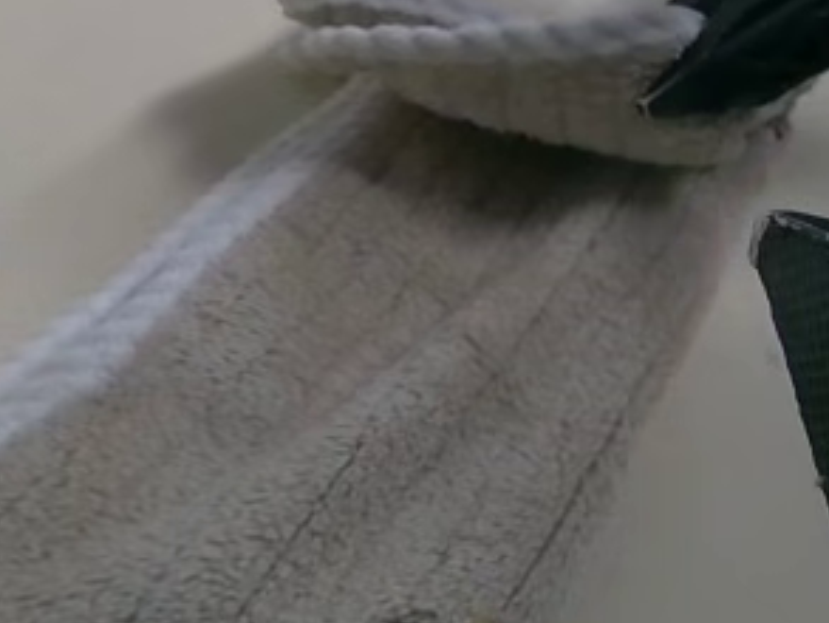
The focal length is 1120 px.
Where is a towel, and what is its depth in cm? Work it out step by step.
Pixel: (275, 505)
Opposite edges: (41, 340), (560, 604)
Span in the image = √((560 - 41)² + (604 - 340)²) = 582 px
True span ≈ 10.8 cm
Distance = focal length × true span / span in the image = 1120 × 10.8 / 582 = 20.8 cm
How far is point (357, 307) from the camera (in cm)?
23.8
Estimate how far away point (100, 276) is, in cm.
24.3
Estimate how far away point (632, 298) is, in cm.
25.5
